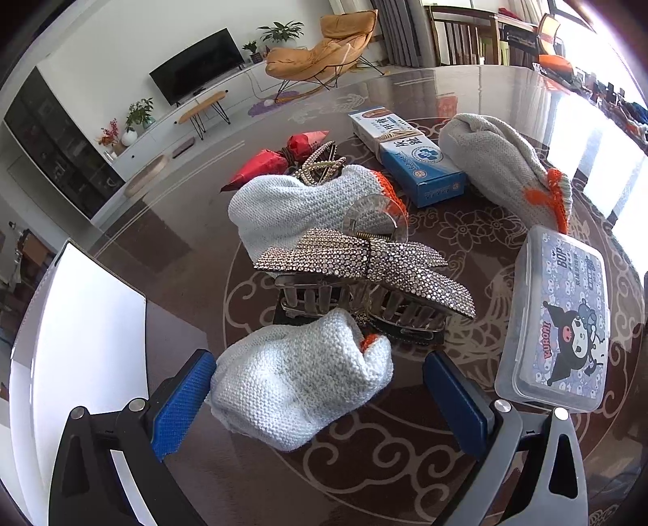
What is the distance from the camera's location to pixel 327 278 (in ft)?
0.298

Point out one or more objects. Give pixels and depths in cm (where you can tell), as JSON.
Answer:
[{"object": "red packet", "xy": [276, 158], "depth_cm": 19.9}, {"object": "white container", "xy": [81, 344]}, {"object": "cartoon label", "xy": [559, 320]}, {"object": "balled white knitted glove", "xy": [300, 380], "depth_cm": 8.0}, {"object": "grey glove", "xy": [506, 162], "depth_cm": 9.6}, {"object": "pearl hair clip", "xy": [320, 162], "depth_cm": 16.9}]

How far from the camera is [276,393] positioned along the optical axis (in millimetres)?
78

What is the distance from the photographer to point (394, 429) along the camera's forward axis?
100 millimetres

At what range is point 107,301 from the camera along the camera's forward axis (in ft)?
0.487

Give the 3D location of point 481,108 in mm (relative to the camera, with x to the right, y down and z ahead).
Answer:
(208, -219, 208)

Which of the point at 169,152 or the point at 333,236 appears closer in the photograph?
the point at 333,236

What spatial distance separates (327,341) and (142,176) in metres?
2.749

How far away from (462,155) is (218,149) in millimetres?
335

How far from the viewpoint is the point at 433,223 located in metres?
0.150

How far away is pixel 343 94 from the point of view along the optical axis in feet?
1.005

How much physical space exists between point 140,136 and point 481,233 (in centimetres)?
290.6

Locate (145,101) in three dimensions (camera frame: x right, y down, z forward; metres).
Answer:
(-1.766, -1.834, 1.582)

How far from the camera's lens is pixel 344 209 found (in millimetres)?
122

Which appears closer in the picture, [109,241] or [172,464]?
[172,464]

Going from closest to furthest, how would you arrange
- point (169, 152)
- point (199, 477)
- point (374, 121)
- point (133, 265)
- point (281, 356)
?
point (281, 356) → point (199, 477) → point (374, 121) → point (133, 265) → point (169, 152)

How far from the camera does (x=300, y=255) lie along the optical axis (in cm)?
9.1

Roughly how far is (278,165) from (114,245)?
316 mm
